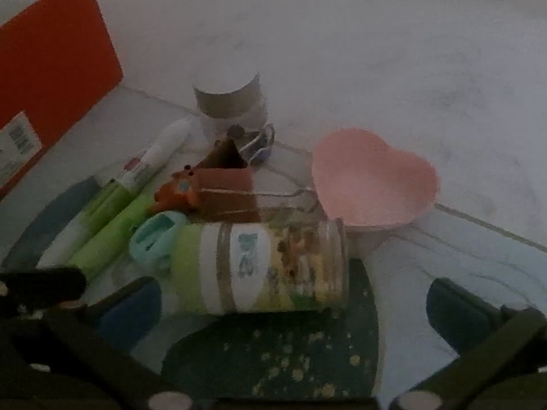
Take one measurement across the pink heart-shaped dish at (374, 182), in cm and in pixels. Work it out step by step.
True size ≈ 7.2 cm
Edge pixels: (313, 156), (424, 213)
Apparent size = √((424 - 313)² + (213 - 156)²) = 125 px
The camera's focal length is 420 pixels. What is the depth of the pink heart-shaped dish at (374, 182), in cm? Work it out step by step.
Depth = focal length · true size / apparent size = 420 · 7.2 / 125 = 24.2 cm
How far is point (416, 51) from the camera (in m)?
0.340
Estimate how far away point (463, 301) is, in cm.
10.5
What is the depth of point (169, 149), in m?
0.275
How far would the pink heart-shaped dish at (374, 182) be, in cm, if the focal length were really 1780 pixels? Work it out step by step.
Depth = focal length · true size / apparent size = 1780 · 7.2 / 125 = 102.5 cm
